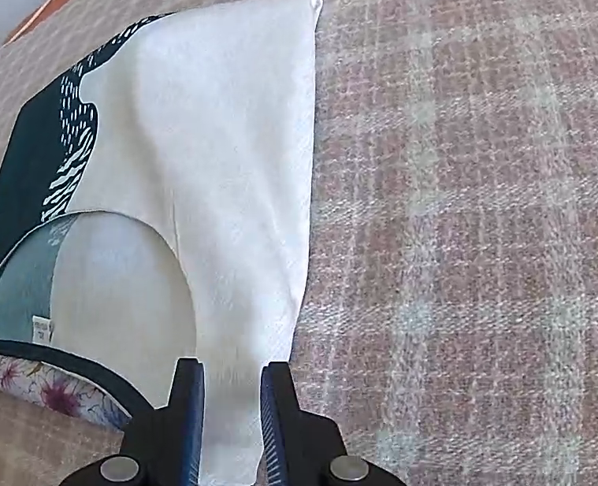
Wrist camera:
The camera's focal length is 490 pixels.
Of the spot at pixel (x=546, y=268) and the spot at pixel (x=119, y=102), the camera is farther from the spot at pixel (x=119, y=102).
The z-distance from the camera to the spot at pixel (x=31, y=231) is 0.240 m.
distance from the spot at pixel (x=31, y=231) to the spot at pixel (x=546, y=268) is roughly 0.247 m
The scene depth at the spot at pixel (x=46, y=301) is 0.213 m.
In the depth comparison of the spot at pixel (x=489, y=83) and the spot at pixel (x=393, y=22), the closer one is the spot at pixel (x=489, y=83).
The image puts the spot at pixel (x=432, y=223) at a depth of 0.169 m.
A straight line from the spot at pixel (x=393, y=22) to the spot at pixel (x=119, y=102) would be 0.143 m long.
